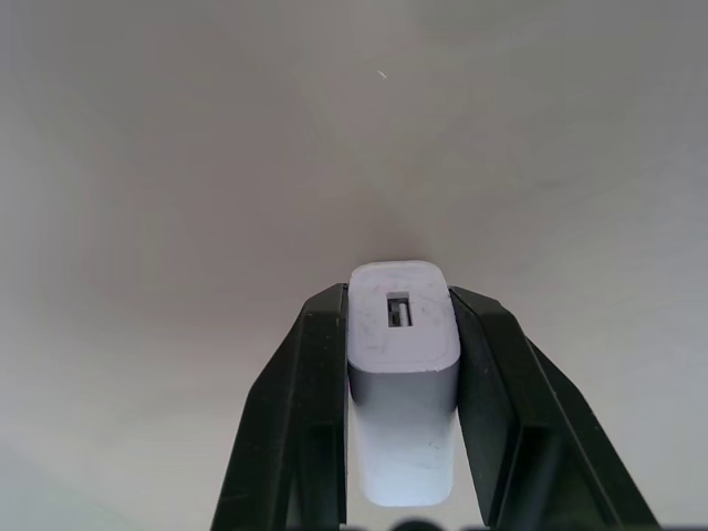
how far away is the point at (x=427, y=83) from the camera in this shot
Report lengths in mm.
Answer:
85
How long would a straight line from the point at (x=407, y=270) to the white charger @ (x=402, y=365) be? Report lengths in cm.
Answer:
2.4
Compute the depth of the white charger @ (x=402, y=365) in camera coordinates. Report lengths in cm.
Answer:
8.0
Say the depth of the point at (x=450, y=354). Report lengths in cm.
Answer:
8.1
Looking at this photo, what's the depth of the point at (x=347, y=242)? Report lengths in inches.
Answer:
4.1
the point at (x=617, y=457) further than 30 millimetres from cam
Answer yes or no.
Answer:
yes
